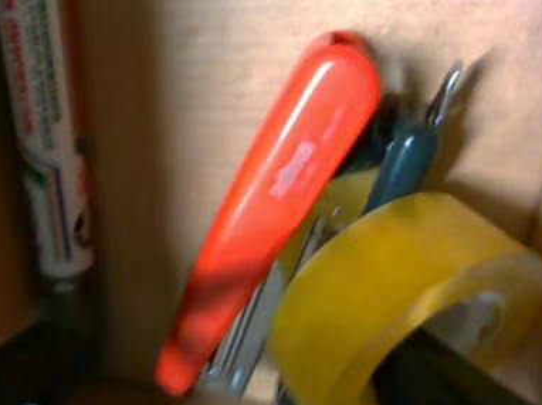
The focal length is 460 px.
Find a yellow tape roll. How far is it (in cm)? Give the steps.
Position in the image: (422, 259)
Edge pixels: (286, 384), (507, 237)
Size in the image = sqrt((507 - 286)**2 + (384 - 237)**2) = 265 px
Actual size ~ 4.8 cm
Depth = focal length * actual size / size in the image = 460 * 4.8 / 265 = 8.3 cm
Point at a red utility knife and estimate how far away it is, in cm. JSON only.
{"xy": [324, 108], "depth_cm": 8.3}
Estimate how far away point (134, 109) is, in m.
0.118
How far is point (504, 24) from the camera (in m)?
0.091
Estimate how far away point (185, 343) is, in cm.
11.7
